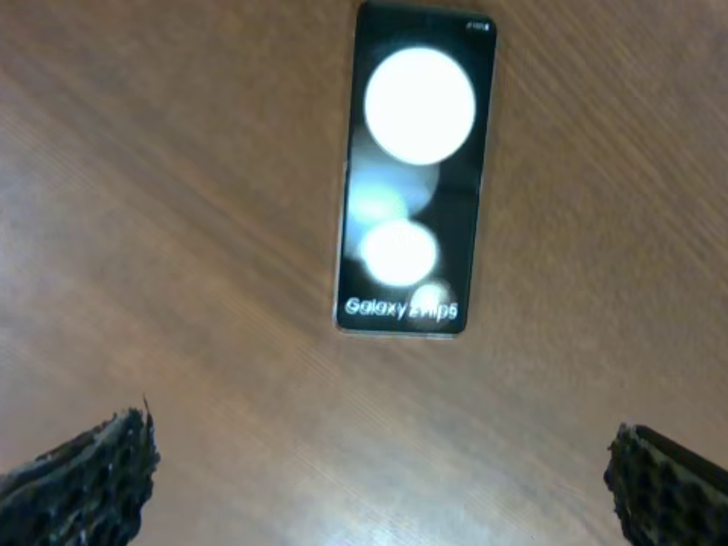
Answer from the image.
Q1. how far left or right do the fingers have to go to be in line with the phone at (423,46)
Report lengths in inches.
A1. 0.6 in to the right

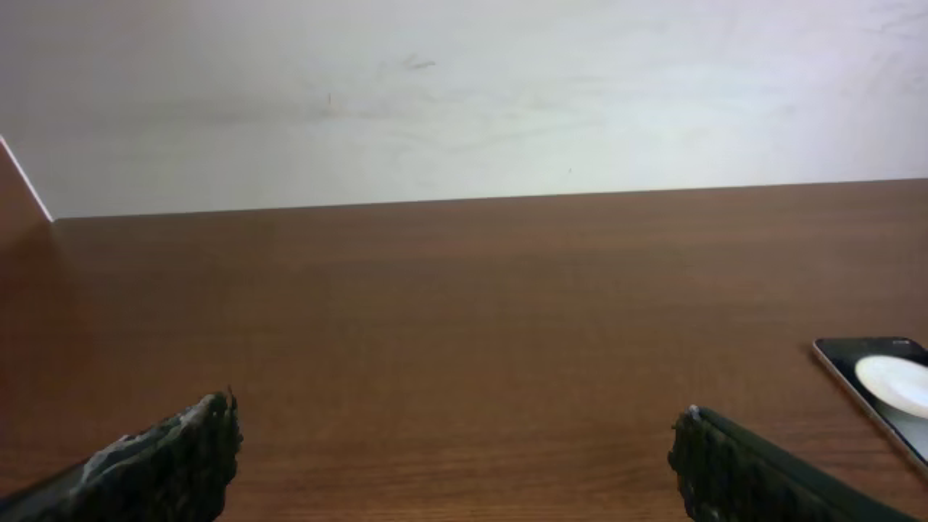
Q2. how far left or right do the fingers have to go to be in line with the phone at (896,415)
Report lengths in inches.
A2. 10.6 in to the right

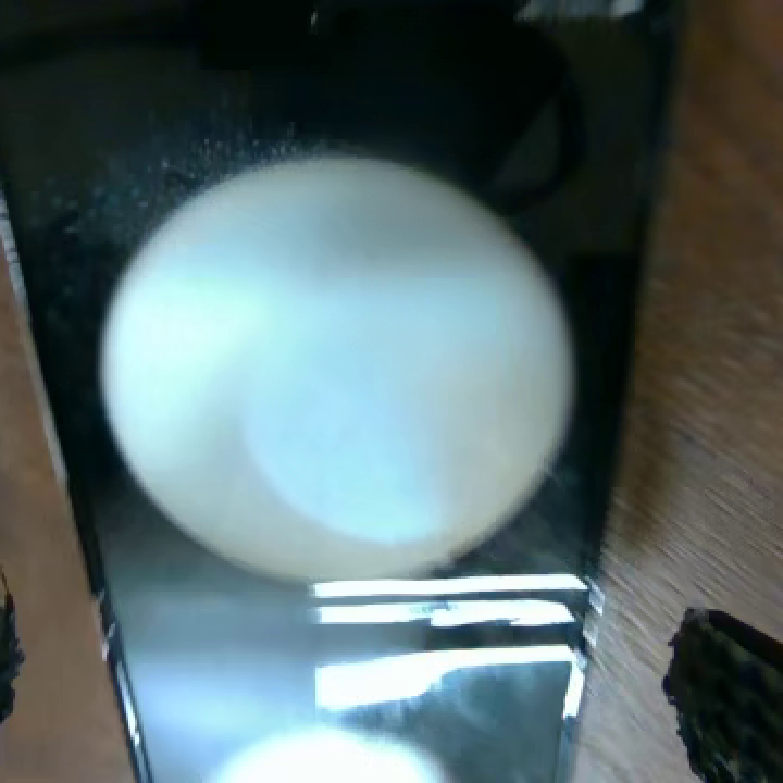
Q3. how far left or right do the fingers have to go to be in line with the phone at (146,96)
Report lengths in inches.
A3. 0.9 in to the left

